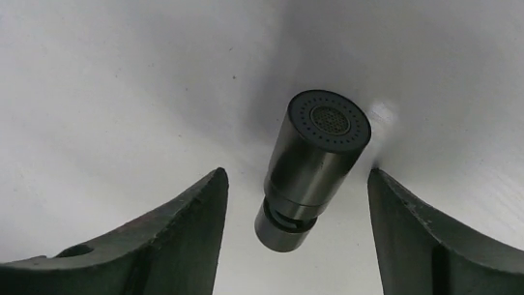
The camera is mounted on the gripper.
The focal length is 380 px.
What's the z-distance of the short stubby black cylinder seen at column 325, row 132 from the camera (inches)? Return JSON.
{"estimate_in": 4.6}
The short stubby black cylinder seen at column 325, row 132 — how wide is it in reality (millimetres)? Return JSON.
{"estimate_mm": 24}
